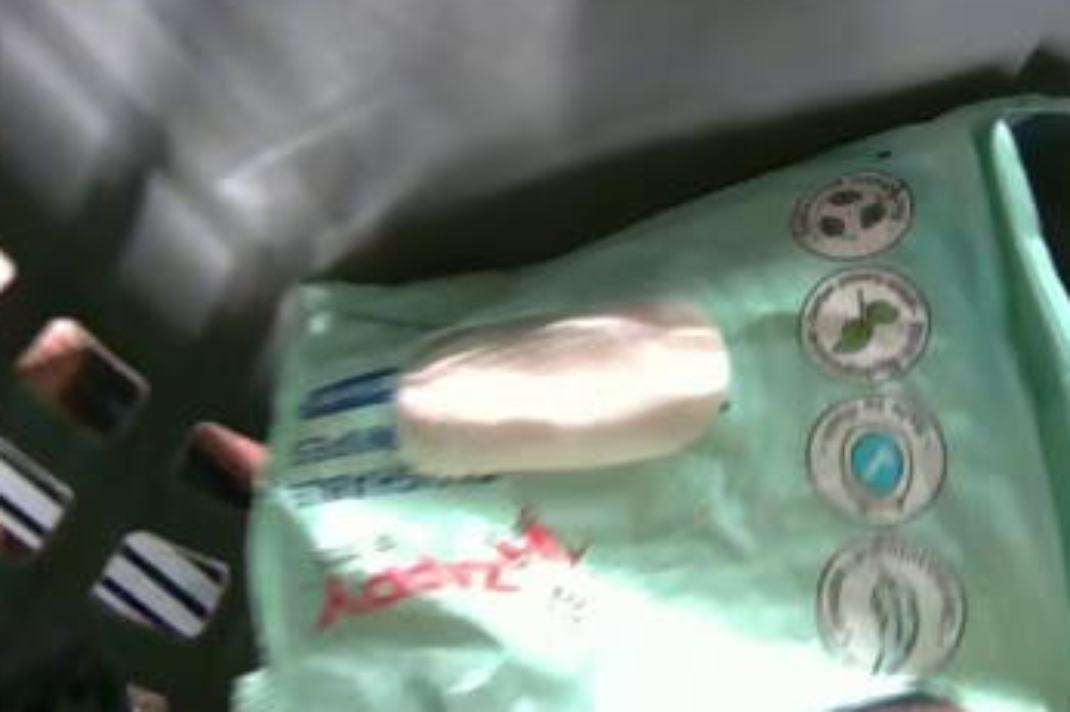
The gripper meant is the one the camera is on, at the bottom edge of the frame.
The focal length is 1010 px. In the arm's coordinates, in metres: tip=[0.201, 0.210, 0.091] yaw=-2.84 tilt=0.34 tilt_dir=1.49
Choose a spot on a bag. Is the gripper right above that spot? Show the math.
Bag: pixel (701, 491)
Going straight down, the gripper lands at: (621, 499)
Error right in the image ≈ 0.009 m
Error up in the image ≈ 0.001 m
Image right, in the arm's axes = (cos(yaw), sin(yaw)) = (cos(-2.84), sin(-2.84)) = (-0.955, -0.297)
Image up, in the arm's axes = (-sin(yaw), cos(yaw)) = (0.297, -0.955)
Move = error right × image right + error up × image up = 0.009 × (-0.955, -0.297) + 0.001 × (0.297, -0.955) = (-0.008, -0.004) m
Goal = tip + move = (0.201, 0.210) + (-0.008, -0.004) = (0.193, 0.206) m
Length of the move = √((-0.008)² + (-0.004)²) = 0.009 m
Lined up (within 0.02 m)? 0.009 < 0.02, so yes
